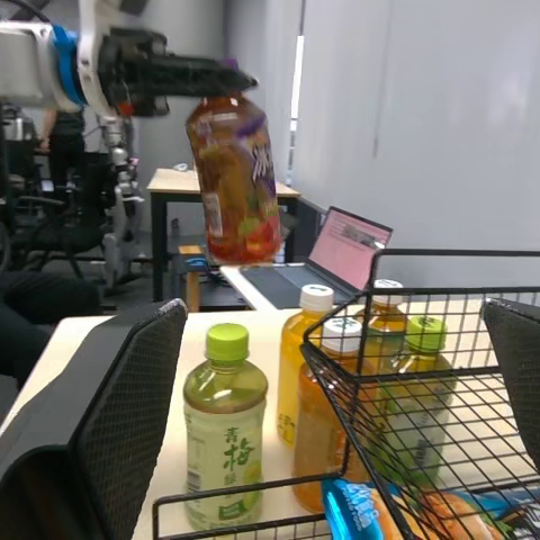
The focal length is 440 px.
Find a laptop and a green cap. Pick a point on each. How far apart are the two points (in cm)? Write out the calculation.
Laptop: at (350, 239), depth: about 124.7 cm
Green cap: at (425, 336), depth: about 34.4 cm
Gap in the image plane: about 15.0 cm
Depth gap = 124.7 - 34.4 = 90.3 cm
Straight-line distance = sqrt(gap in the image plane^2 + depth gap^2) = sqrt(15.0^2 + 90.3^2) = 91.5 cm
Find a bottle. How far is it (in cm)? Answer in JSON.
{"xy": [317, 297], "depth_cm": 33.0}
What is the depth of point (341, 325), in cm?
32.6
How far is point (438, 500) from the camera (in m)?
0.282
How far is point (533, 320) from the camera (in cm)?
8.3
